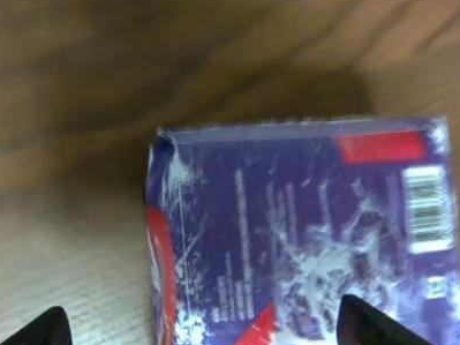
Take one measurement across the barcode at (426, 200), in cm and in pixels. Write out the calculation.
Physical size ≈ 3.3 cm
Edges: (423, 166), (432, 251)
Apparent size = sqrt((432 - 423)^2 + (251 - 166)^2) = 85 px
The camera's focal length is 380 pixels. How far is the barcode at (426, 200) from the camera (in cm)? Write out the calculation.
Distance = focal length * physical size / apparent size = 380 * 3.3 / 85 = 14.8 cm
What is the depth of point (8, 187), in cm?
15.9
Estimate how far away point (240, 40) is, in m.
0.183
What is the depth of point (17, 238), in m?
0.160
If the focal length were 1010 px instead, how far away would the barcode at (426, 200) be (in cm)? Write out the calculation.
Distance = focal length * physical size / apparent size = 1010 * 3.3 / 85 = 39.2 cm
